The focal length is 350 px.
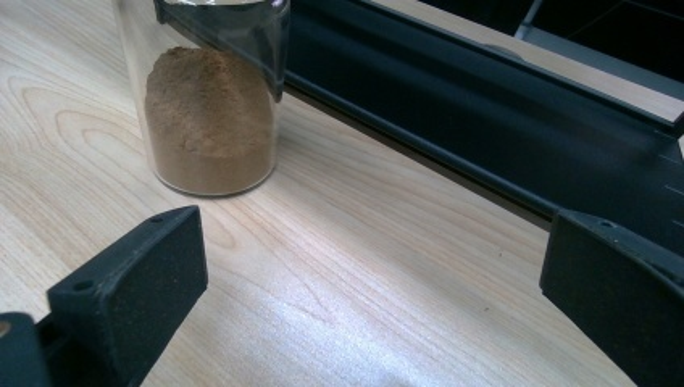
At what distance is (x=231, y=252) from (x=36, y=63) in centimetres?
15.6

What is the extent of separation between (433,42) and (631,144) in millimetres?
144

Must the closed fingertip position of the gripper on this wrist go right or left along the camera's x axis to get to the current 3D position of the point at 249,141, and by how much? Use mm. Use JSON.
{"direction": "left", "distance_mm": 41}

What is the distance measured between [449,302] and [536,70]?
20.8 centimetres

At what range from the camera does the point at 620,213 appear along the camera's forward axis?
0.152 metres

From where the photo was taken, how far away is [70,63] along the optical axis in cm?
18.0

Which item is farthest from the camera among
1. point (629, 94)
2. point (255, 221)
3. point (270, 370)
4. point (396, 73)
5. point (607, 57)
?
point (607, 57)

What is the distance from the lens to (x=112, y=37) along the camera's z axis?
208mm

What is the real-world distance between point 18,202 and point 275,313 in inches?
3.76

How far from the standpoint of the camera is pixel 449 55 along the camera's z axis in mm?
248

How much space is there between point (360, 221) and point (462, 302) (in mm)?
46

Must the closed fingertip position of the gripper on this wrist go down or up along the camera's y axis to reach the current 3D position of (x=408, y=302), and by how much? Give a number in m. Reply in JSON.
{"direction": "down", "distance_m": 0.029}

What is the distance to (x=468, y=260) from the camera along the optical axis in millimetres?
131

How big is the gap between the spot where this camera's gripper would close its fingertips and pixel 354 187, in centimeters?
3.7

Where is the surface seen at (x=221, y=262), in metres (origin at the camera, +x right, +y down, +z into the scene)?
(-0.039, 0.022, 0.114)

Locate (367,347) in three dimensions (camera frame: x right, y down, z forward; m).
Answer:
(0.007, 0.045, 0.102)

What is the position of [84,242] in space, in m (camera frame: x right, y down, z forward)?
(-0.082, 0.016, 0.111)

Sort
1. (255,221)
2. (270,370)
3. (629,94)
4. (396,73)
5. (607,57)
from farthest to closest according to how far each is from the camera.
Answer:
(607,57)
(629,94)
(396,73)
(255,221)
(270,370)

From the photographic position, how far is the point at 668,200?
0.167 m

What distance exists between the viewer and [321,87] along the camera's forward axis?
18.6cm

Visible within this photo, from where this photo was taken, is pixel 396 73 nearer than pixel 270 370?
No

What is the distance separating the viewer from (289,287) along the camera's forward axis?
4.39 inches

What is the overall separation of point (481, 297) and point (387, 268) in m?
0.034

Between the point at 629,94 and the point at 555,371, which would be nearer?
the point at 555,371

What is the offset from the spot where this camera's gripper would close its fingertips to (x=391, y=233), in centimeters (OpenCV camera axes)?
(1.0, 0.9, 2.2)

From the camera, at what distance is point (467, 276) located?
0.126 m
